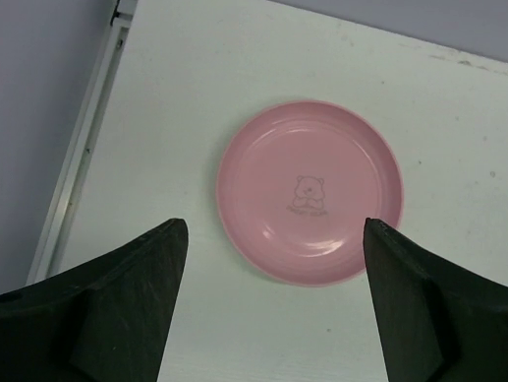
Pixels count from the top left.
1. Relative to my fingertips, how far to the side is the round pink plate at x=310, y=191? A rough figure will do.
Should be 3 cm right.
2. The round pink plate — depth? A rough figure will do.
It's 42 cm away.
